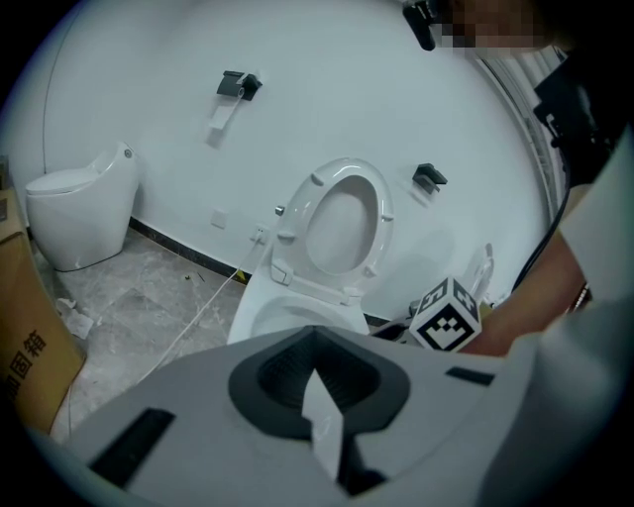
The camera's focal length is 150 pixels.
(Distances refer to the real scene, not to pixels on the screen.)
As the crow flies, point [217, 150] to point [391, 293] is 141 cm.
As the crow flies, point [398, 300] to point [269, 279] is 101 cm.
Between point [298, 300] and point [391, 293], the one lying at greater depth is point [391, 293].
Seen from the camera, of point [269, 279] and point [398, 300] the further one is point [398, 300].
Looking at point [421, 303] and point [217, 150], what sits nearer the lens is point [421, 303].
Looking through the camera, point [288, 230] is about 41 cm away.
